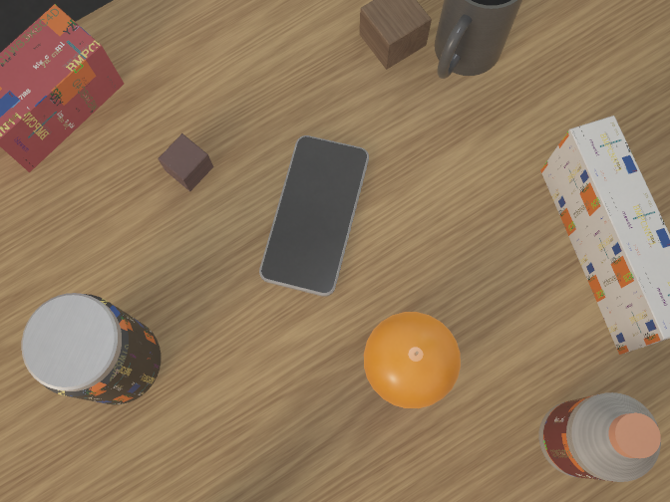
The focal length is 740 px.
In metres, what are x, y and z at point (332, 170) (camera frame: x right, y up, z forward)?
(-0.003, 0.076, 0.703)

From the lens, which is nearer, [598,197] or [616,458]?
[616,458]

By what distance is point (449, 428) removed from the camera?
25.53 inches

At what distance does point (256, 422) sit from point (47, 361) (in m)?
0.196

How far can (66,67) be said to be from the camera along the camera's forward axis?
0.660 metres

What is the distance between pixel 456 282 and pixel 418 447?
0.496ft

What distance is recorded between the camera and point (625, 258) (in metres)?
0.593

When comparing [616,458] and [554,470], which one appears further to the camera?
[554,470]

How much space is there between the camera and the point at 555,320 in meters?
0.672

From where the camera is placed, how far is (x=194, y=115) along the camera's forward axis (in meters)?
0.728

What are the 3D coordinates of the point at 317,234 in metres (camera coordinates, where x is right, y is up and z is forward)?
(-0.016, 0.015, 0.687)

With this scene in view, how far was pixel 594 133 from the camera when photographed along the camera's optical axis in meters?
0.617

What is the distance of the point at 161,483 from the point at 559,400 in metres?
0.354

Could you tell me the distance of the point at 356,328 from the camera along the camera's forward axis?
672 millimetres

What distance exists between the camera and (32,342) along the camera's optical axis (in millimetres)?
539

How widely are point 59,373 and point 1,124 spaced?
0.823 feet

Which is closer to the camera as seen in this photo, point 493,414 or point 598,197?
point 598,197

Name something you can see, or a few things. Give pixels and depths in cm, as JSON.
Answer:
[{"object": "jar", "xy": [90, 350], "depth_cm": 53.7}, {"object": "box", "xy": [40, 88], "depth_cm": 65.5}, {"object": "block", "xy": [394, 29], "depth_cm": 69.6}]
